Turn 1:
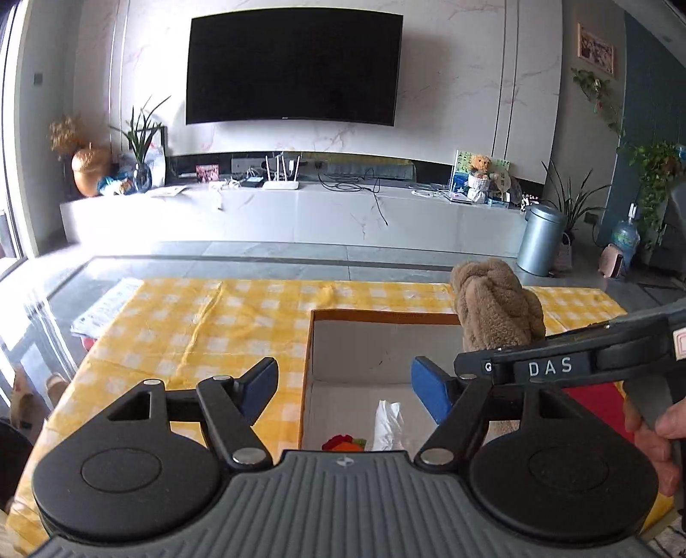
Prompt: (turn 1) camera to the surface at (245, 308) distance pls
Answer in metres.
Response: About 0.52 m

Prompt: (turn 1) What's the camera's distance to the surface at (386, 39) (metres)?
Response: About 1.32 m

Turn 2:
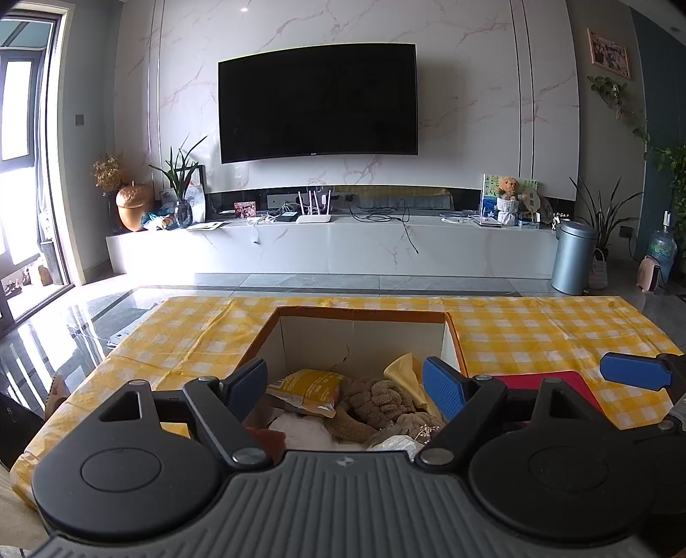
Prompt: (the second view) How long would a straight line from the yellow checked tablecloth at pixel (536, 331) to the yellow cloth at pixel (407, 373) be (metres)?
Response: About 0.32 m

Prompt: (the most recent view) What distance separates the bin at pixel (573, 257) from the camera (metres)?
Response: About 1.45 m

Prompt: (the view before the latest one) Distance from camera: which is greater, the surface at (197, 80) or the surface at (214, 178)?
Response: The surface at (214, 178)

